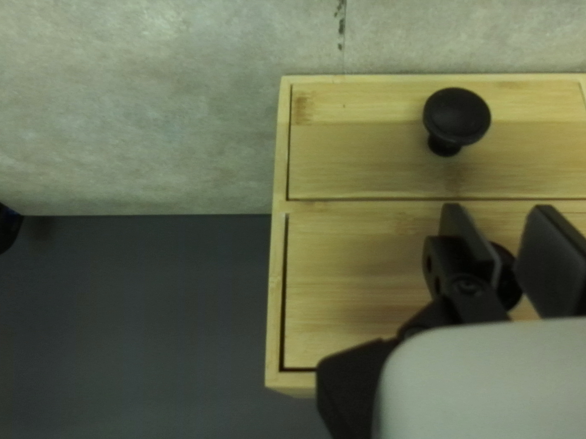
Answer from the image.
Prompt: How distant is the dark knob seen at <511, 281> from the point at <97, 183>? [mm]
Response: Looks like 329 millimetres.

Prompt: How distant is the point at <40, 108> from the point at <292, 240>? [mm]
Response: Looks like 198 millimetres.

Prompt: How distant is the point at <382, 153> from the point at <105, 18>? [mm]
Response: Looks like 147 millimetres.

Prompt: How distant is the point at <284, 363> from the point at <539, 242>? [mm]
Response: Looks like 104 millimetres.

Prompt: How far off is the dark knob seen at <511, 281> from whoever took this picture? [mm]
Response: 166 millimetres, roughly.

Prompt: Tell me whether the point at <284, 363> is closer to the camera than the point at <105, 18>.
Response: Yep.

Prompt: The point at <40, 108> — depth? [mm]
Response: The camera is 284 millimetres from the point at <40, 108>.

